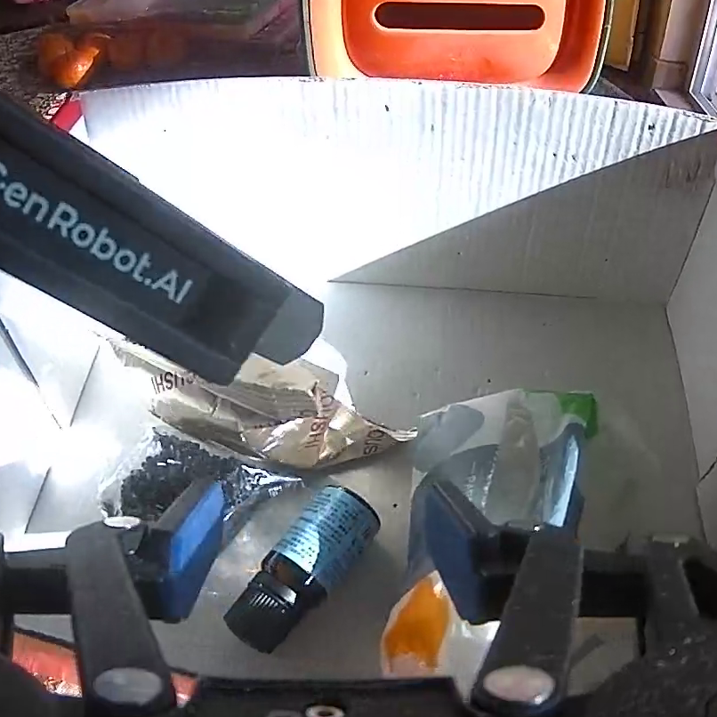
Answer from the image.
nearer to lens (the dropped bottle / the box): the dropped bottle
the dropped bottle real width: 2.4 cm
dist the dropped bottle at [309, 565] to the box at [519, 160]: 17.6 cm
